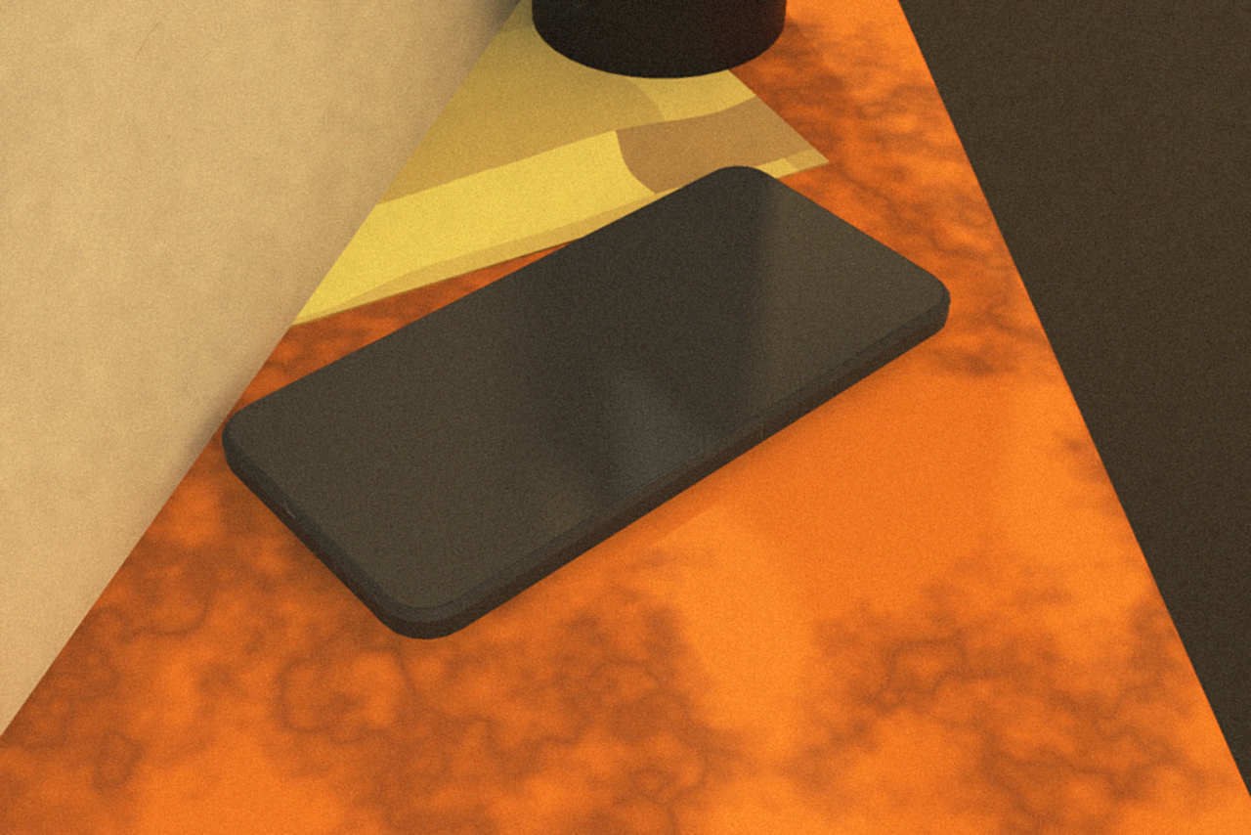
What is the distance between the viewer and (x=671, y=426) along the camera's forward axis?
35.1cm

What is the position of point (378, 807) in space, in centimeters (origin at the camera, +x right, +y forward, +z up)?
(-4.3, 29.0, -6.8)

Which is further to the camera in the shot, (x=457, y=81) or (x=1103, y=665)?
(x=457, y=81)

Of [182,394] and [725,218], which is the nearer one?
[182,394]

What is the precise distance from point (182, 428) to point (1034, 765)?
0.182 metres

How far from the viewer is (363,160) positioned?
1.343 feet

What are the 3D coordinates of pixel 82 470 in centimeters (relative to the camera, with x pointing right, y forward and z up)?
(-10.1, 30.9, -1.0)

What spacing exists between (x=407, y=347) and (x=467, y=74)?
13.0 cm

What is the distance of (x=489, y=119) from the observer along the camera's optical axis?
1.488 feet

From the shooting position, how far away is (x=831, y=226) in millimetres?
404

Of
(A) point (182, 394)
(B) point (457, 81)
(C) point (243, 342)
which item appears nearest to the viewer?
(A) point (182, 394)

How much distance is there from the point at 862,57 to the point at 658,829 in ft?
0.884

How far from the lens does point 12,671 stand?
29.9 centimetres

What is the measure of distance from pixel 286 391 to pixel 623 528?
0.080 meters

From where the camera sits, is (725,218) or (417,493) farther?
(725,218)

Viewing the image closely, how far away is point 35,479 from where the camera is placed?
29.4cm

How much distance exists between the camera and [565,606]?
325 millimetres

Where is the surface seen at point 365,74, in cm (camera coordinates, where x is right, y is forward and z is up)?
(-6.3, 40.0, 8.2)

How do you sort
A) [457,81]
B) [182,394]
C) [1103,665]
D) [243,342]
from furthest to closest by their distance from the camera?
[457,81], [243,342], [182,394], [1103,665]

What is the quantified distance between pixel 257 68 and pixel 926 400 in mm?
161

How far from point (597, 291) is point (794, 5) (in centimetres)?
16.4

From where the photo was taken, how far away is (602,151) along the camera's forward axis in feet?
1.452

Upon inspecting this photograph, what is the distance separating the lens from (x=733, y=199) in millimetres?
412
